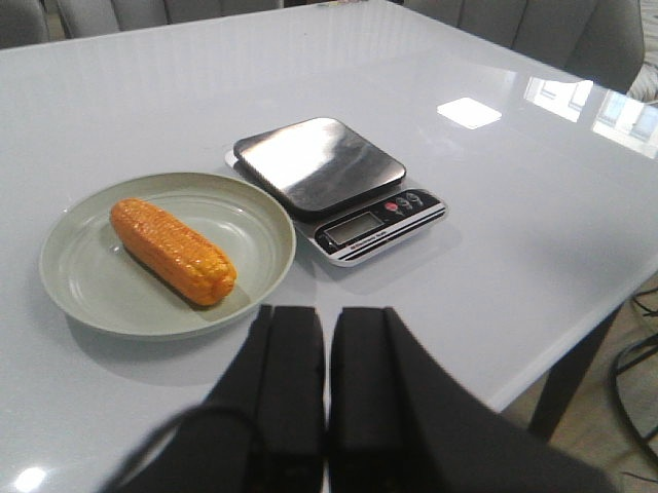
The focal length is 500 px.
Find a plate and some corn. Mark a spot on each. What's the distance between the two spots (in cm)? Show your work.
Plate: at (95, 281), depth ≈ 39.9 cm
Corn: at (179, 254), depth ≈ 37.9 cm
Gap across the image ≈ 7.5 cm
Depth gap = 39.9 − 37.9 = 2.0 cm
Distance = √(gap across the image² + depth gap²) = √(7.5² + 2.0²) = 7.8 cm
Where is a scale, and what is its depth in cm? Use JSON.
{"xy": [336, 184], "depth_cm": 47.9}
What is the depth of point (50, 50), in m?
0.766
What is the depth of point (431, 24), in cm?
101.2
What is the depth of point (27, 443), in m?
0.309
